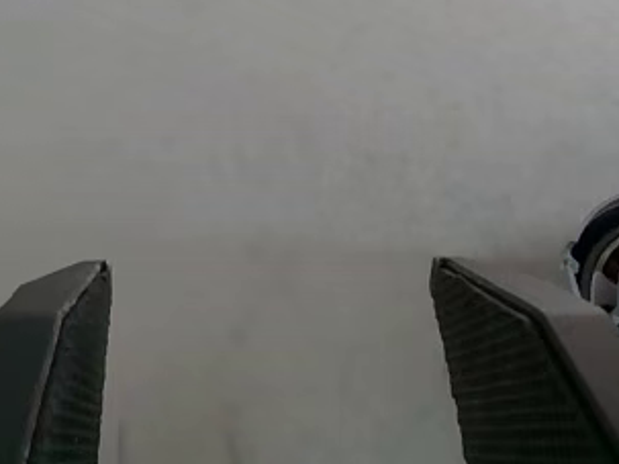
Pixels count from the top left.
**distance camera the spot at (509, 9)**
28.1cm

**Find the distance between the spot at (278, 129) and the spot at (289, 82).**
2.1cm

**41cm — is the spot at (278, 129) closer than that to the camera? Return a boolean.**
true

